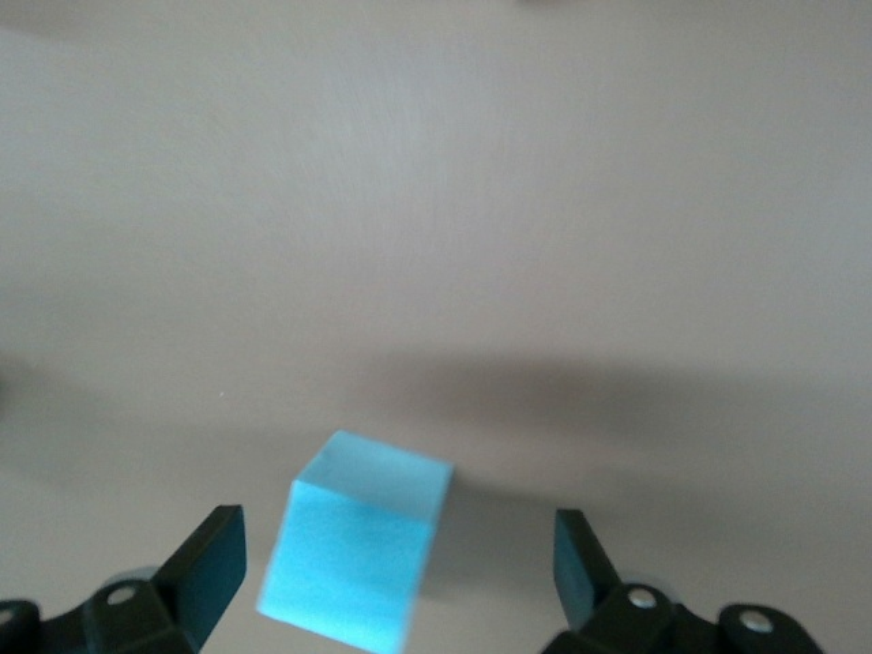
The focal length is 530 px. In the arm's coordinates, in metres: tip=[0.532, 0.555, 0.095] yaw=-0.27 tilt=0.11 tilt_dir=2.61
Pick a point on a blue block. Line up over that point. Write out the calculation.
Blue block: at (361, 518)
Where the gripper would land: (438, 429)
Error right in the picture ≈ -0.025 m
Error up in the picture ≈ -0.019 m
Picture right, in the arm's axes = (cos(yaw), sin(yaw)) = (cos(-0.27), sin(-0.27)) = (0.964, -0.267)
Picture up, in the arm's axes = (-sin(yaw), cos(yaw)) = (0.267, 0.964)
Move = error right × picture right + error up × picture up = -0.025 × (0.964, -0.267) + (-0.019) × (0.267, 0.964) = (-0.029, -0.012) m
New position = tip + move = (0.532, 0.555) + (-0.029, -0.012) = (0.503, 0.543) m
Distance to move = √((-0.029)² + (-0.012)²) = 0.031 m
Lined up before moving (within 0.02 m)? 0.031 ≥ 0.02, so no
